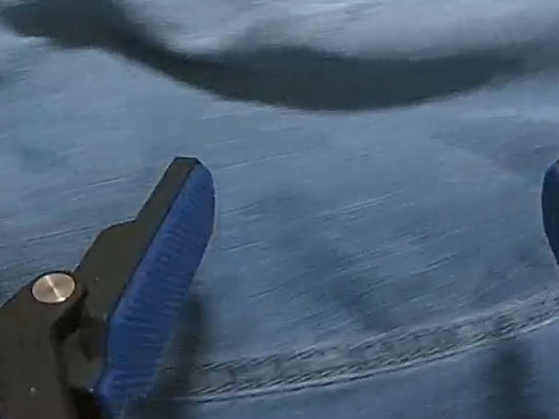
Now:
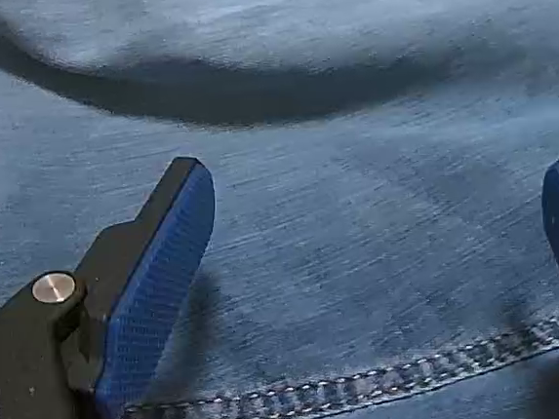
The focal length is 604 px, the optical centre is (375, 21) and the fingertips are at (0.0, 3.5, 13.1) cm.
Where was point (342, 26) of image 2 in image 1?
[434, 22]
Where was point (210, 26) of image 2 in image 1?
[313, 19]
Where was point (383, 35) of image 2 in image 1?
[472, 30]
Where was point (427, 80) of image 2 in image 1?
[511, 70]
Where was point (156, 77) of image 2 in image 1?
[266, 64]
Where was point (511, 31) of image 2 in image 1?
out of view
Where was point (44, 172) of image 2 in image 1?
[163, 148]
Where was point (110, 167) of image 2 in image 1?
[224, 145]
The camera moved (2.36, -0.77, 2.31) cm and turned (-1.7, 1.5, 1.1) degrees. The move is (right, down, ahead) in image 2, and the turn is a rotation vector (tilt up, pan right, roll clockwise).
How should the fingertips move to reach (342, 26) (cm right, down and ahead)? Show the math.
In image 1: (434, 22)
Lens distortion: small
With the camera's turn undone = (434, 22) rotated by (1.7, -1.5, -1.1) degrees = (418, 3)
Shift in x = 418 − 342 = 76 px
Pixels from centre = 418 − 375 = 43 px
Depth = (focal length × move right − pixels from centre × move ahead) / shift = (604 × 2.36 − 43 × 2.31) / 76 = (1425.44 − 99.33) / 76 = 1326.11 / 76 = 17.4 cm
Right of the camera = (x − centre x) × depth / focal length = (342 − 375) × 17.4 / 604 = -1.0 cm
Down from the camera = (y − centre y) × depth / focal length = (26 − 21) × 17.4 / 604 = 0.1 cm
Offset = (right, down, depth) − fingertips = (-1.0, 0.1, 17.4) − (0.0, 3.5, 13.1) = (-1.0, -3.4, 4.3) cm
Between the fingers? no
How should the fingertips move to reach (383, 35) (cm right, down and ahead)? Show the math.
In image 1: (472, 30)
Lens distortion: small
With the camera's turn undone = (472, 30) rotated by (1.7, -1.5, -1.1) degrees = (456, 10)
Shift in x = 456 − 383 = 73 px
Pixels from centre = 456 − 375 = 81 px
Depth = (focal length × move right − pixels from centre × move ahead) / shift = (604 × 2.36 − 81 × 2.31) / 73 = (1425.44 − 187.11) / 73 = 1238.33 / 73 = 17.0 cm
Right of the camera = (x − centre x) × depth / focal length = (383 − 375) × 17.0 / 604 = 0.2 cm
Down from the camera = (y − centre y) × depth / focal length = (35 − 21) × 17.0 / 604 = 0.4 cm
Offset = (right, down, depth) − fingertips = (0.2, 0.4, 17.0) − (0.0, 3.5, 13.1) = (0.2, -3.1, 3.9) cm
Between the fingers? no
